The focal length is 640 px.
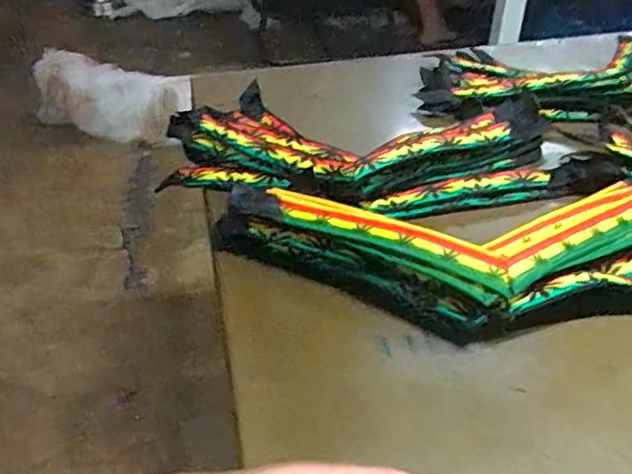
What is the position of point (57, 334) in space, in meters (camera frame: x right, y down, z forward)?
(-0.573, 0.217, 1.453)

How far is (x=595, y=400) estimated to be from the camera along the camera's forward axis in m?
0.40

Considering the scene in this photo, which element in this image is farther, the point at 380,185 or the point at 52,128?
the point at 52,128

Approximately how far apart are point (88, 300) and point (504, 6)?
3.914 feet

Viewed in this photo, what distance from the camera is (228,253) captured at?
0.50 meters

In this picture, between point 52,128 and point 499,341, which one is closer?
point 499,341

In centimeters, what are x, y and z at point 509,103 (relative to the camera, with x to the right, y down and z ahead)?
(19.3, -13.3, 63.2)

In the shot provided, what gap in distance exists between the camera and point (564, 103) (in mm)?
641

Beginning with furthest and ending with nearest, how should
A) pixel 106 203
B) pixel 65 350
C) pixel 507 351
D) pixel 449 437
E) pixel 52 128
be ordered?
pixel 52 128, pixel 106 203, pixel 65 350, pixel 507 351, pixel 449 437

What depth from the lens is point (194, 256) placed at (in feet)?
5.19

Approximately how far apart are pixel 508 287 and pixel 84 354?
4.048 ft

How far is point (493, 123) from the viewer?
23.34 inches

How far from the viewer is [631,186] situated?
19.90 inches

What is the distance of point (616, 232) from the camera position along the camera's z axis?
463 mm

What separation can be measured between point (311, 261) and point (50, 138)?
1948 millimetres

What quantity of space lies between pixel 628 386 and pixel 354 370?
17.9cm

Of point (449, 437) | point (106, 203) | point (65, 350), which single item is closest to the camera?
point (449, 437)

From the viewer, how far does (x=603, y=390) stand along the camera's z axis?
408 millimetres

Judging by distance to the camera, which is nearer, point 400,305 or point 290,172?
point 400,305

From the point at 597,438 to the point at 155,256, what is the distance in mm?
1345

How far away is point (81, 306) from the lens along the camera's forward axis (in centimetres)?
147.8

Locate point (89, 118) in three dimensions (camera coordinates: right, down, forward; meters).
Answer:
(-0.697, -0.364, 2.016)

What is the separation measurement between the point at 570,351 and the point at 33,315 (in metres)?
1.33
